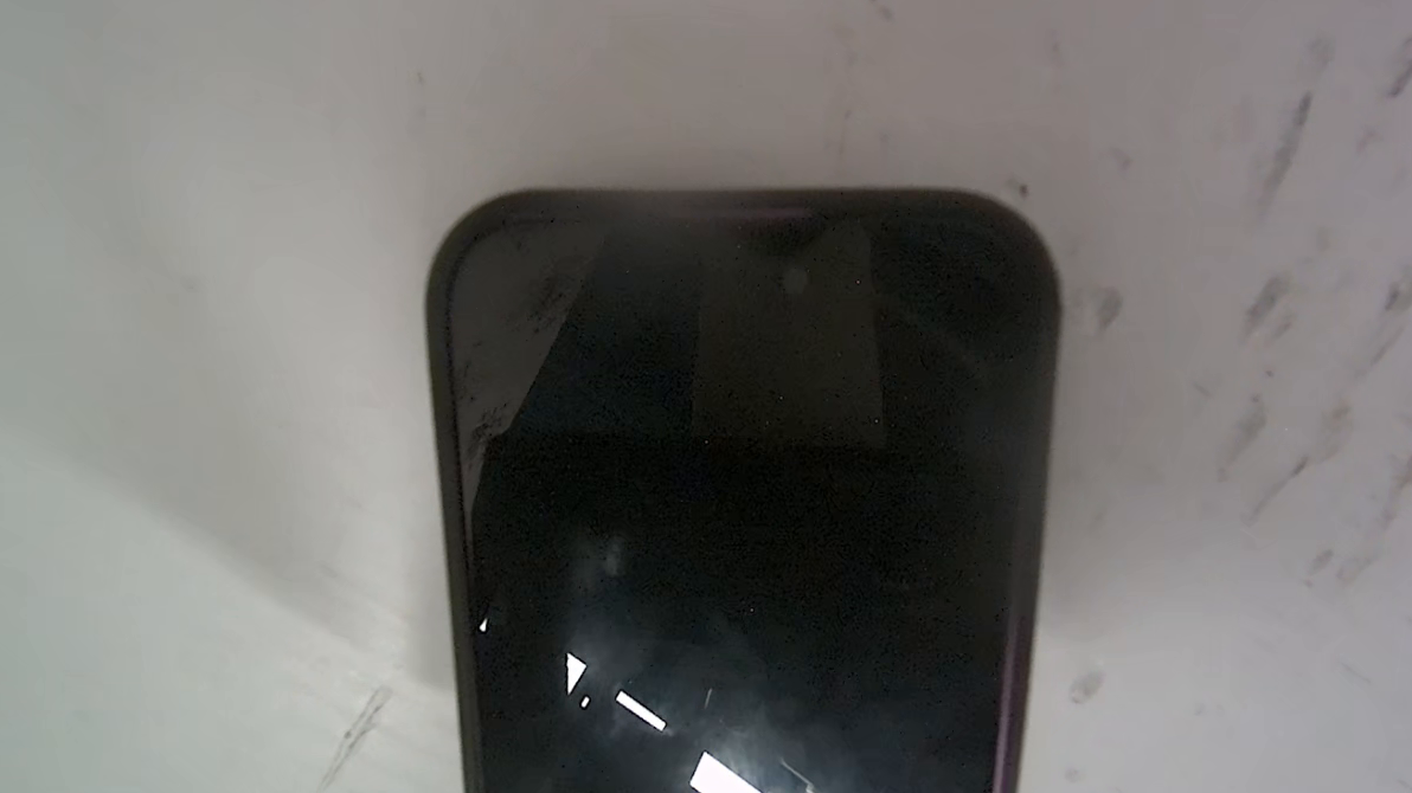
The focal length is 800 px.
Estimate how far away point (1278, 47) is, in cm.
9.9
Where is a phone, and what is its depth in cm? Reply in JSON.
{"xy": [745, 384], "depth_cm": 9.9}
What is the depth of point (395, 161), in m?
0.101
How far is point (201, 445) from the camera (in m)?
0.110
